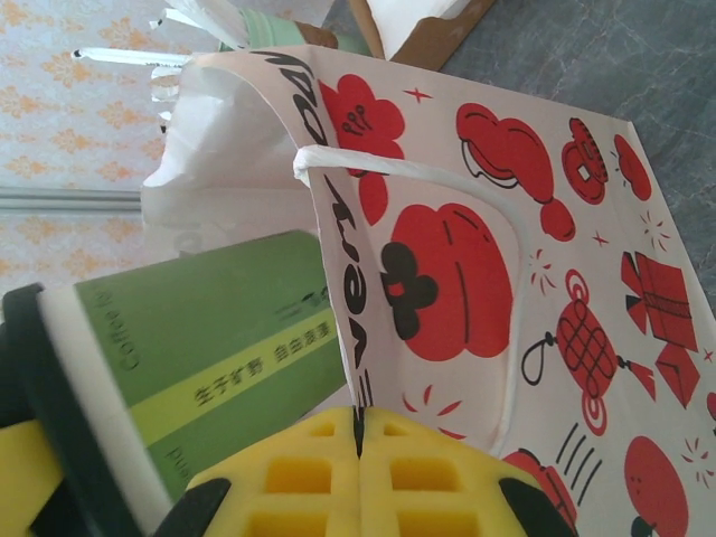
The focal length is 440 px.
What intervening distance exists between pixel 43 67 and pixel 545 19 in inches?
23.52

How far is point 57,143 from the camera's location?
0.675 meters

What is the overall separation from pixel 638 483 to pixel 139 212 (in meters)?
0.876

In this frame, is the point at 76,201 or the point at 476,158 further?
the point at 76,201

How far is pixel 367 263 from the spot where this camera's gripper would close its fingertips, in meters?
0.041

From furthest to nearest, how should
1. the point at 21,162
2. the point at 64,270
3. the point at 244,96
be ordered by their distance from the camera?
the point at 64,270 → the point at 21,162 → the point at 244,96

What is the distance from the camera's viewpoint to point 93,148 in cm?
70.1

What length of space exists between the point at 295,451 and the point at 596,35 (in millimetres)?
322

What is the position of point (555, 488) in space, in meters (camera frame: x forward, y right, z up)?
(0.146, 0.065, -0.075)

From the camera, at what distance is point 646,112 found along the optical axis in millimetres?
260

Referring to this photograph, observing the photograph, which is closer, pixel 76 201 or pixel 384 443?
pixel 384 443

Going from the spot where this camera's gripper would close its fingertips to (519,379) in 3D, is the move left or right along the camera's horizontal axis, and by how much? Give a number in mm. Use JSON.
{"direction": "right", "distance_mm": 52}

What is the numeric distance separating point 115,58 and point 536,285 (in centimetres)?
45.5

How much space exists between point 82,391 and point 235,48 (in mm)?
340

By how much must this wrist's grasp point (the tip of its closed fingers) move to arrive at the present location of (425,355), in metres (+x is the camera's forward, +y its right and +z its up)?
(0.032, 0.018, 0.009)

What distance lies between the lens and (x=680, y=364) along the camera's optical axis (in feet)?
0.684

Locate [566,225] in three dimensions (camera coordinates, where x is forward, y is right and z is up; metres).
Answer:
(0.184, 0.086, 0.017)

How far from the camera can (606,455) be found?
162 millimetres

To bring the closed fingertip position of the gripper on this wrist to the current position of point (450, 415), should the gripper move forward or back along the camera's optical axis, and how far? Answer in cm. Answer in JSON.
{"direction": "forward", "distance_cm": 3.2}

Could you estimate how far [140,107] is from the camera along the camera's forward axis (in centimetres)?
65.3

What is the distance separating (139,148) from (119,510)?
0.748 m

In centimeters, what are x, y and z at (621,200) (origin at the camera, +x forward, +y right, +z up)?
(22.1, 13.2, 3.3)

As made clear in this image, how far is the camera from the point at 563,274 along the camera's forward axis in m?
0.175

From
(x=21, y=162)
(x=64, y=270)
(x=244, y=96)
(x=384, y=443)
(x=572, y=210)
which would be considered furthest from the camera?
(x=64, y=270)

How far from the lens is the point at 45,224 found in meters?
0.755

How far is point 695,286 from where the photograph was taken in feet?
0.775

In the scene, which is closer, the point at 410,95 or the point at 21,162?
the point at 410,95
